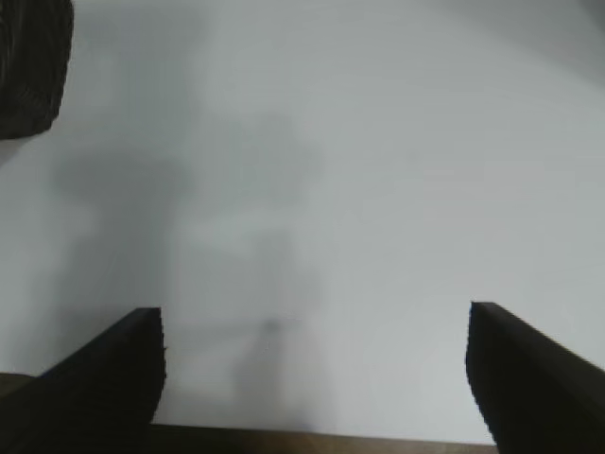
Which object, point <553, 385> or point <163, 240>, has more distance to the camera?
Point <163, 240>

How far from the camera would you say point <498, 371> is?
About 10.5cm

Let me know how far beyond point <25, 301> point <534, 25> sits along the viewing direction.
About 9.0cm

Q: distance between point <498, 371> and point <354, 307>?
About 23.0cm

Point <163, 240> and point <25, 301>: distance?
About 9.7cm

Measure point <252, 108> to point <534, 25>, straight line.
About 25.3cm

Could you estimate how far point <354, 307> is from the camera?
About 33.3cm

Depth to point <252, 108>, please.
About 37.9cm

